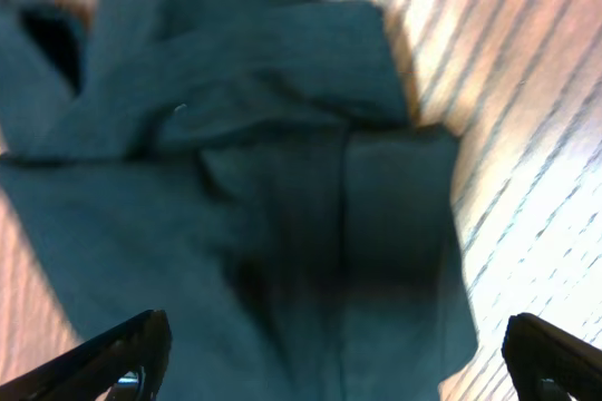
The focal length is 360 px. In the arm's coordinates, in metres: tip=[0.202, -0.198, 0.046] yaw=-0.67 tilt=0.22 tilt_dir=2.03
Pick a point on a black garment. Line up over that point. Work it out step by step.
Black garment: pixel (224, 185)
Spot straight below the gripper: (360, 252)
Gap right in the image ≈ -0.055 m
Gap up in the image ≈ 0.021 m
Image right, in the arm's axes = (cos(yaw), sin(yaw)) = (cos(-0.67), sin(-0.67)) = (0.784, -0.621)
Image up, in the arm's axes = (-sin(yaw), cos(yaw)) = (0.621, 0.784)
Move = gap right × image right + gap up × image up = -0.055 × (0.784, -0.621) + 0.021 × (0.621, 0.784) = (-0.030, 0.051) m
New position = tip + move = (0.202, -0.198) + (-0.030, 0.051) = (0.172, -0.147) m
Distance to move = √((-0.030)² + 0.051²) = 0.059 m
Already lined up (within 0.02 m)? 0.059 ≥ 0.02, so no
